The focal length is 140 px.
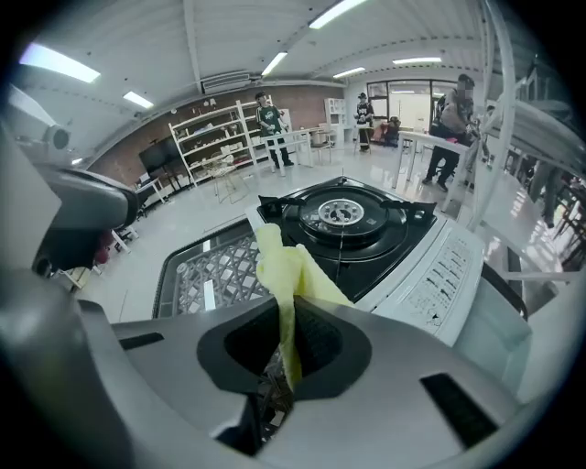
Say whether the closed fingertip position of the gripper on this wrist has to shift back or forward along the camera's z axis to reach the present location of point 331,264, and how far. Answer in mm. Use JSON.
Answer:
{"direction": "forward", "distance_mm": 32}

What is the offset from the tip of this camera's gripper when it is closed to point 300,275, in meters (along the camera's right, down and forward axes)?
(0.016, -0.013, 0.009)

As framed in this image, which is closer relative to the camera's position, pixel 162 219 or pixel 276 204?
pixel 276 204

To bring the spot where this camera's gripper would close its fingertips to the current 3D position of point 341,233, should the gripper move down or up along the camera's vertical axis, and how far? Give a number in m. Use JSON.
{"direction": "up", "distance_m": 0.048}

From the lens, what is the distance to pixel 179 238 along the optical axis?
1.630 meters

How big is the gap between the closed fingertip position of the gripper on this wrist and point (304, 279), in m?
0.023

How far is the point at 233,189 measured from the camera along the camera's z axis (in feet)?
8.633

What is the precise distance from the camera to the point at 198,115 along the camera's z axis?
109.47 inches

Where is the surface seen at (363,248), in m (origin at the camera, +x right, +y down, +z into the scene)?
(0.082, 0.022, 0.143)

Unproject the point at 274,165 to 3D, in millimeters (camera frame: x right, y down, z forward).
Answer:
(-392, -1582, 3210)

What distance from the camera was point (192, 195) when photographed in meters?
3.003

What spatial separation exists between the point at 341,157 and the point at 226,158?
301.7 cm

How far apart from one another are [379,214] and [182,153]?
489.9 cm

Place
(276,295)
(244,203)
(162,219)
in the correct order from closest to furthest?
(276,295) < (244,203) < (162,219)

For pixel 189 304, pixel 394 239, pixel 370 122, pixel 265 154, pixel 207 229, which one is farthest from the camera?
pixel 265 154

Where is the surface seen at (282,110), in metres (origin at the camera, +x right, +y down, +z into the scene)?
(-0.251, -3.922, 3.704)

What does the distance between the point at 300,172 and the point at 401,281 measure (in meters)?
2.823

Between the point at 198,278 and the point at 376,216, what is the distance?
1.171ft

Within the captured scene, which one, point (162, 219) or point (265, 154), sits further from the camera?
point (265, 154)

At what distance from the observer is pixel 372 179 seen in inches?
76.23

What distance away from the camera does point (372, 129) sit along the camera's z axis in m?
3.014

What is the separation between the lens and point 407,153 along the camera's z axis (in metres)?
2.913

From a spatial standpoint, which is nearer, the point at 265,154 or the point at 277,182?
the point at 277,182

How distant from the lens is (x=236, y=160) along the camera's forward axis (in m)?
3.933

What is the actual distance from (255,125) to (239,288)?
4.834 m

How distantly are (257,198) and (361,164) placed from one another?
7.356ft

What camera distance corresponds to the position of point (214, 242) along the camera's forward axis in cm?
34.1
